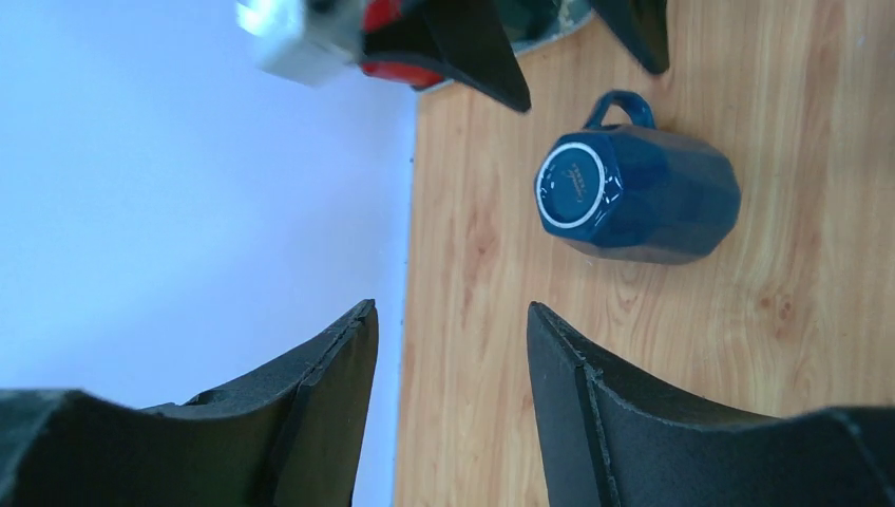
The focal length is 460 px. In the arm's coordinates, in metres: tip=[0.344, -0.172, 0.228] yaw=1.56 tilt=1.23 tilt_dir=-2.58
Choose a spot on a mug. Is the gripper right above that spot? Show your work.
Mug: at (636, 191)
Spot straight below the gripper: (755, 294)
Error right in the image: about -0.015 m
Error up in the image: about 0.054 m
Image right, in the arm's axes = (cos(yaw), sin(yaw)) = (cos(1.56), sin(1.56)) = (0.011, 1.000)
Image up, in the arm's axes = (-sin(yaw), cos(yaw)) = (-1.000, 0.011)
Move = error right * image right + error up * image up = -0.015 * (0.011, 1.000) + 0.054 * (-1.000, 0.011) = (-0.054, -0.014) m
Goal = tip + move = (0.344, -0.172) + (-0.054, -0.014) = (0.290, -0.186) m
Length of the move = sqrt((-0.054)^2 + (-0.014)^2) = 0.056 m
Lined up (within 0.02 m)? 0.056 >= 0.02, so no
